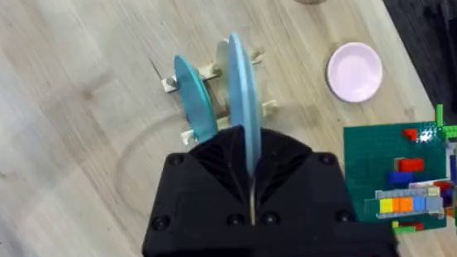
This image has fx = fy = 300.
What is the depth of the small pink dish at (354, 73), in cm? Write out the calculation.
Physical size ≈ 7.9 cm
Opposite edges: (354, 42), (354, 102)
Size in pixels = 102 − 42 = 60 px
Distance = focal length × physical size ÷ size in pixels = 300 × 7.9 ÷ 60 = 39.5 cm
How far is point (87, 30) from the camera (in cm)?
35.5
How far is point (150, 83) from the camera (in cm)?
37.1
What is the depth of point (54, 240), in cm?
36.0
